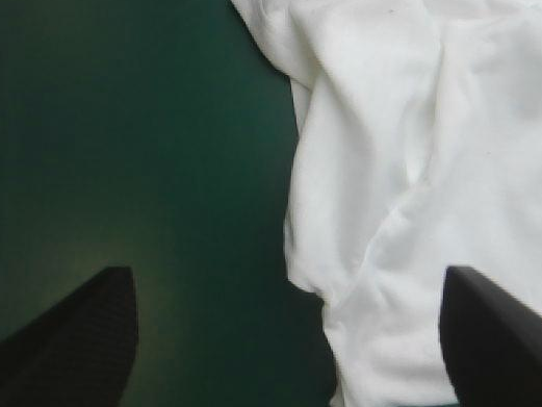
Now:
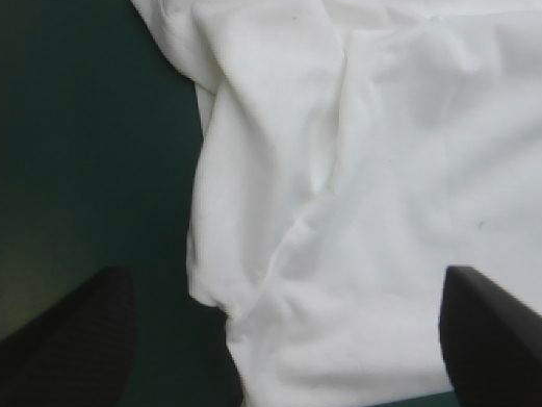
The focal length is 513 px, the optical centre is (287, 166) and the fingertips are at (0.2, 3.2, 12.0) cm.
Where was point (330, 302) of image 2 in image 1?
[425, 294]
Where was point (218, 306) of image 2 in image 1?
[316, 292]
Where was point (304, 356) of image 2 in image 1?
[399, 347]
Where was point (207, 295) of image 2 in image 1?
[305, 280]
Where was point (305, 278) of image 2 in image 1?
[400, 269]
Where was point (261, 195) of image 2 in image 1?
[357, 185]
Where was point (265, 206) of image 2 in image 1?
[361, 196]
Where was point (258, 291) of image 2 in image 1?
[354, 280]
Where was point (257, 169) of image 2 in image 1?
[354, 159]
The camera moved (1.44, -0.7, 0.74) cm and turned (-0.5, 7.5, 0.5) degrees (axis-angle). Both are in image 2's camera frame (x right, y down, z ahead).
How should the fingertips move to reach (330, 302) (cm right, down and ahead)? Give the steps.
In image 1: (425, 294)
Lens distortion: small
Corrected for the turn = (425, 294) rotated by (0.5, -7.5, -0.5) degrees = (356, 285)
Parallax in x = 356 − 330 = 26 px
Pixels from centre = 356 − 287 = 69 px
Depth = (focal length × move right − pixels from centre × move ahead) / parallax = (513 × 1.44 − 69 × 0.74) / 26 = (738.72 − 51.06) / 26 = 687.66 / 26 = 26.4 cm
Right of the camera = (x − centre x) × depth / focal length = (330 − 287) × 26.4 / 513 = 2.2 cm
Down from the camera = (y − centre y) × depth / focal length = (302 − 166) × 26.4 / 513 = 7.0 cm
Offset = (right, down, depth) − fingertips = (2.2, 7.0, 26.4) − (0.2, 3.2, 12.0) = (2.0, 3.8, 14.4) cm
Is that point where the fingertips would close? no
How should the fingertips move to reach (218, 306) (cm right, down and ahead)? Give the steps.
In image 1: (316, 292)
Lens distortion: small
Corrected for the turn = (316, 292) rotated by (0.5, -7.5, -0.5) degrees = (250, 287)
Parallax in x = 250 − 218 = 32 px
Pixels from centre = 250 − 287 = -37 px
Depth = (focal length × move right − pixels from centre × move ahead) / parallax = (513 × 1.44 − (-37) × 0.74) / 32 = (738.72 − (-27.38)) / 32 = 766.1 / 32 = 23.9 cm
Right of the camera = (x − centre x) × depth / focal length = (218 − 287) × 23.9 / 513 = -3.2 cm
Down from the camera = (y − centre y) × depth / focal length = (306 − 166) × 23.9 / 513 = 6.5 cm
Offset = (right, down, depth) − fingertips = (-3.2, 6.5, 23.9) − (0.2, 3.2, 12.0) = (-3.4, 3.3, 11.9) cm
Is that point where the fingertips would close? no
